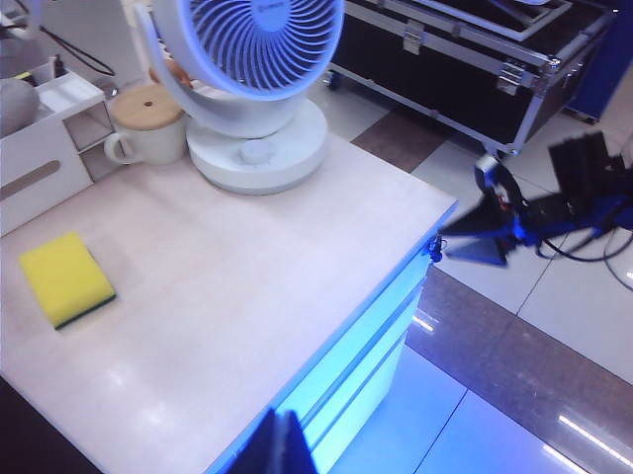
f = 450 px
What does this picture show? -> A white-topped cabinet with a fan, a lidded mug and a yellow sponge on it stands on a tiled floor, with a black case and a dark robotic arm nearby.
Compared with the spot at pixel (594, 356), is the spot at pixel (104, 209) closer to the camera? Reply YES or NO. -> YES
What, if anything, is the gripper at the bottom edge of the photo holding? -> The gripper isn't holding anything.
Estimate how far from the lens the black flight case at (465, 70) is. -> Approximately 1.68 m
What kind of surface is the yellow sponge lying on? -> A white tabletop
